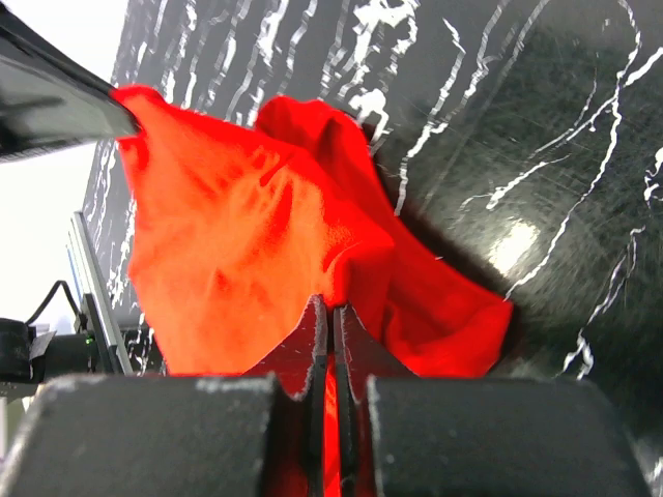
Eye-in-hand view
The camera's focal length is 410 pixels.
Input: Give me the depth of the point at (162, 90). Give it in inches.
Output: 17.6 in
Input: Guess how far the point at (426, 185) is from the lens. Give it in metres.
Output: 0.192 m
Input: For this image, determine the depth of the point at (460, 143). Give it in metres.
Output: 0.180 m
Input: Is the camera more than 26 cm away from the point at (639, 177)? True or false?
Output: False
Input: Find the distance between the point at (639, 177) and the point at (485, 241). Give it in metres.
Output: 0.057 m
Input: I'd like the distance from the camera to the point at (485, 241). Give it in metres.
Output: 0.169 m
